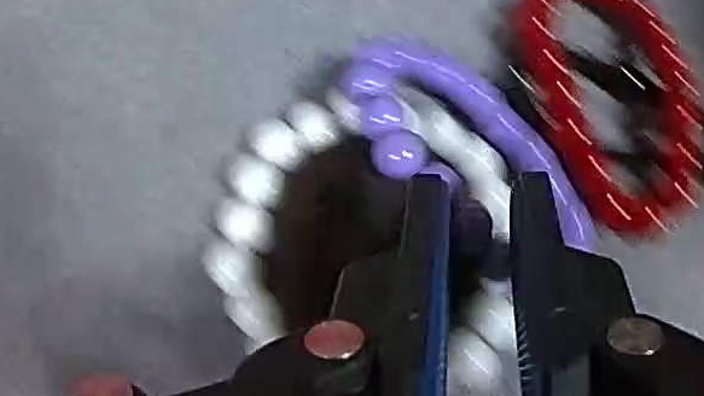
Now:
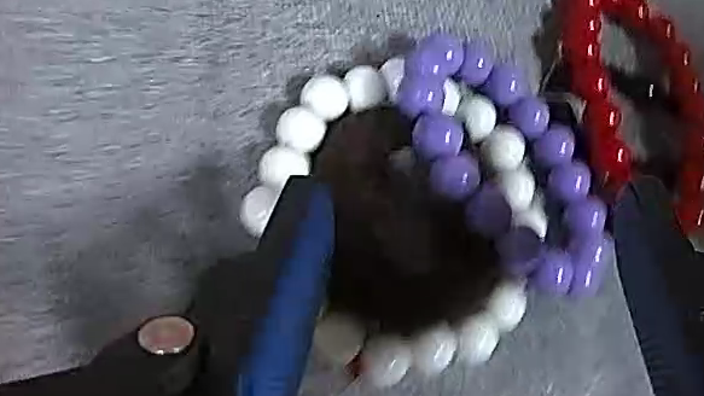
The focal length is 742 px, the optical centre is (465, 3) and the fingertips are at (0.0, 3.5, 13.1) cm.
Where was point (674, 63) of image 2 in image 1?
[648, 37]
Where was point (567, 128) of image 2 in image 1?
[532, 126]
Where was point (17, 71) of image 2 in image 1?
out of view
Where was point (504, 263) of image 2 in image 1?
[483, 275]
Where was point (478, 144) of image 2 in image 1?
[445, 157]
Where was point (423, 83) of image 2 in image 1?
[377, 108]
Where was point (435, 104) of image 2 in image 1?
[393, 126]
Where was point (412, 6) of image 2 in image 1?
[361, 36]
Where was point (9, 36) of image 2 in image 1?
out of view
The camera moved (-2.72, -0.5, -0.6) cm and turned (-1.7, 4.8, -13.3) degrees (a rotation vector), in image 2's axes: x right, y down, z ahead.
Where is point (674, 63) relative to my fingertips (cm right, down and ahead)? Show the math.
Same point in image 1: (648, 37)
Lens distortion: small
Corrected for the turn = (648, 37) rotated by (1.7, -4.8, 13.3) degrees = (574, 48)
Disparity in x = 574 - 674 = -100 px
Pixels from centre = 574 - 465 = 109 px
Depth = (focal length × move right - pixels from centre × move ahead) / disparity = (742 × (-2.72) - 109 × (-0.6)) / (-100) = (-2018.24 - (-65.4)) / (-100) = -1952.84 / (-100) = 19.5 cm
Right of the camera ≈ 5.7 cm
Down from the camera ≈ 1.6 cm
From the fingertips = (right, down, depth) - fingertips = (5.7, 1.6, 19.5) - (0.0, 3.5, 13.1) = (5.7, -1.9, 6.4) cm
Would closing now pinch that exact spot? no
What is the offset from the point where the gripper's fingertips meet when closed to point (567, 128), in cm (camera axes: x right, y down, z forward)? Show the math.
Same point in image 1: (532, 126)
Lens distortion: small
Corrected for the turn = (532, 126) rotated by (1.7, -4.8, 13.3) degrees = (443, 108)
Disparity in x = 443 - 567 = -124 px
Pixels from centre = 443 - 465 = -22 px
Depth = (focal length × move right - pixels from centre × move ahead) / disparity = (742 × (-2.72) - (-22) × (-0.6)) / (-124) = (-2018.24 - 13.2) / (-124) = -2031.44 / (-124) = 16.4 cm
Right of the camera = (x - centre x) × depth / focal length = (567 - 465) × 16.4 / 742 = 2.3 cm
Down from the camera = (y - centre y) × depth / focal length = (128 - 3) × 16.4 / 742 = 2.8 cm
From the fingertips = (right, down, depth) - fingertips = (2.3, 2.8, 16.4) - (0.0, 3.5, 13.1) = (2.3, -0.7, 3.3) cm
Would closing now pinch that exact spot? no
